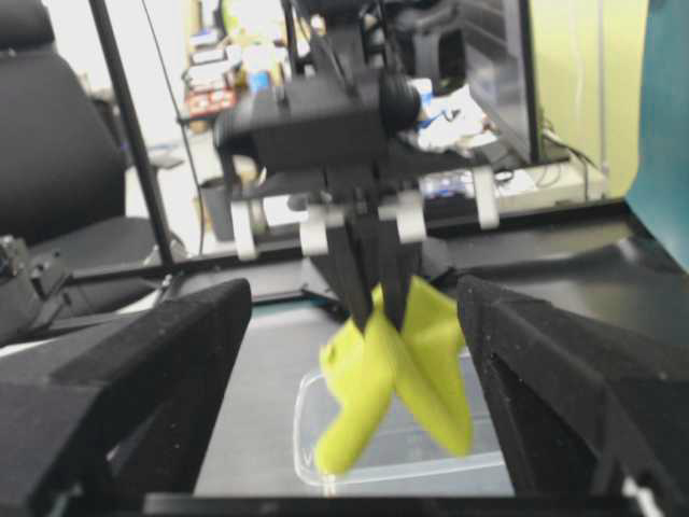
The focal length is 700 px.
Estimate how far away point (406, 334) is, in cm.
35.6
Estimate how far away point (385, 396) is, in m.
0.329
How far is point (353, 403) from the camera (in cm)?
33.0
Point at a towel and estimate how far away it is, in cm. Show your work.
Pixel: (393, 372)
Edges: (325, 380), (460, 369)
Apparent span = √((460 - 325)² + (380 - 369)²) = 135 px
Physical span ≈ 6.8 cm
Depth = focal length × physical span / apparent span = 700 × 6.8 / 135 = 35.3 cm
